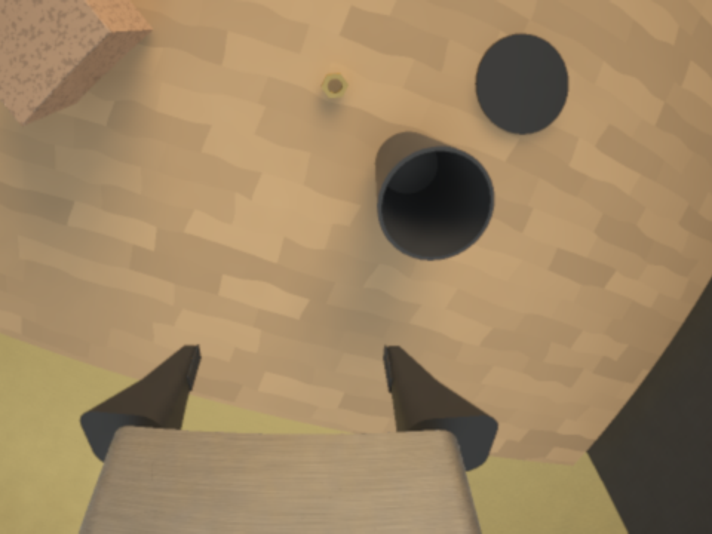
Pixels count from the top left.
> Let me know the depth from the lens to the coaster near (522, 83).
39.0 cm
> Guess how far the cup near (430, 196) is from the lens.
41.3 cm
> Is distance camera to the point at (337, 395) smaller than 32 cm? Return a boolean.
False
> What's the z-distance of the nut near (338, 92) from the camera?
37.6 cm
